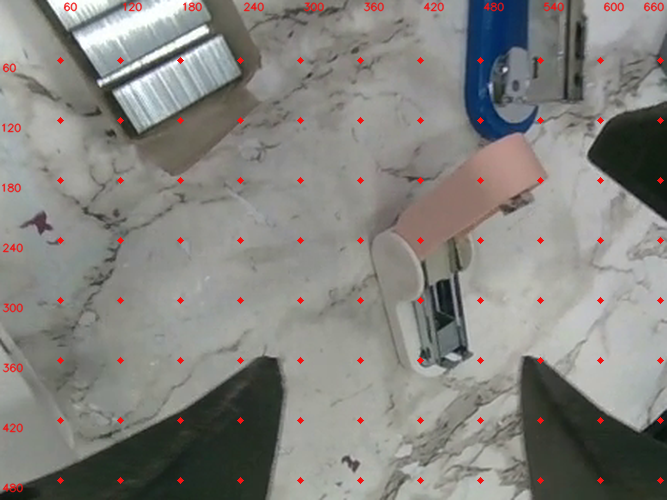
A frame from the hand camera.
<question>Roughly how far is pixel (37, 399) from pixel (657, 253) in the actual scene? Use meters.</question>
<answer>0.31 meters</answer>
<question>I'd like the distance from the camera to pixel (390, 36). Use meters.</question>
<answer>0.23 meters</answer>
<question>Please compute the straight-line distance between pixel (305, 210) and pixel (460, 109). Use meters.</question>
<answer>0.08 meters</answer>
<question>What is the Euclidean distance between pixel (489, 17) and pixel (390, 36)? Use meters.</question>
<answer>0.04 meters</answer>
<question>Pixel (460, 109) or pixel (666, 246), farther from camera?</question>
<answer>pixel (666, 246)</answer>
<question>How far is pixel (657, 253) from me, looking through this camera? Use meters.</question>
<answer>0.35 meters</answer>
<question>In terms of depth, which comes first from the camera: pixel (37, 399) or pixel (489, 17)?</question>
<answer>pixel (37, 399)</answer>
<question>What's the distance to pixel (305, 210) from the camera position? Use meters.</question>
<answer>0.22 meters</answer>
